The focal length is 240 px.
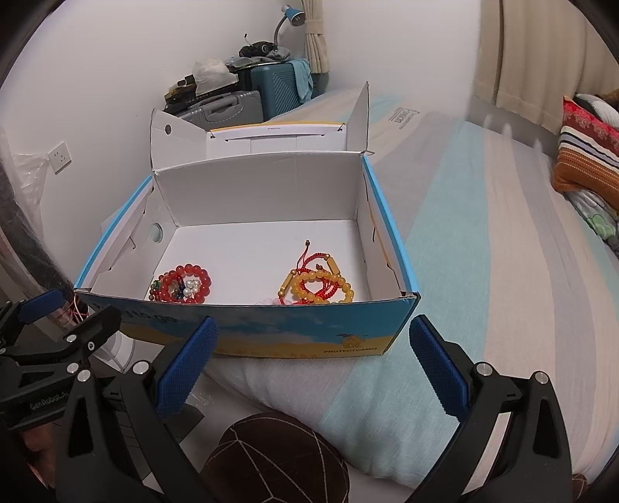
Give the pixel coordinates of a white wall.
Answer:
(115, 58)

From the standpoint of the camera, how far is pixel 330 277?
298mm

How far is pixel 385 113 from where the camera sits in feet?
2.952

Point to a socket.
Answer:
[60, 156]

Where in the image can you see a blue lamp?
(292, 15)

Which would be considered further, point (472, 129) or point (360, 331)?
point (472, 129)

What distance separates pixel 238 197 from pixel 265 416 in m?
0.309

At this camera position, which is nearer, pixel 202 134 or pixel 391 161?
pixel 202 134

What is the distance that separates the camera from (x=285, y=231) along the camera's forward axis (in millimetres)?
371

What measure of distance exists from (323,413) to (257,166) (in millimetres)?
320

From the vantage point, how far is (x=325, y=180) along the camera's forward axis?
335mm

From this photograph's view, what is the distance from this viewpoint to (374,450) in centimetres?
17.1

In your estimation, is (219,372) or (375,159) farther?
(375,159)

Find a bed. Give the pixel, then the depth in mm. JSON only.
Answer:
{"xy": [483, 240], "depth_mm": 352}

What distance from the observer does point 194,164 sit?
1.008ft

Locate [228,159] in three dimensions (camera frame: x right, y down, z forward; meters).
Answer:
(-0.125, -0.134, 0.307)

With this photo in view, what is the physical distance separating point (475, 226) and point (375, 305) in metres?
0.360

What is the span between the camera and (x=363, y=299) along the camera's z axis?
11.13 inches

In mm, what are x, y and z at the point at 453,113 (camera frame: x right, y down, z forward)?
(709, -716, 927)

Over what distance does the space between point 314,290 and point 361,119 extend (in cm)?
26.2

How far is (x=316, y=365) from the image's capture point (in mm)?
232
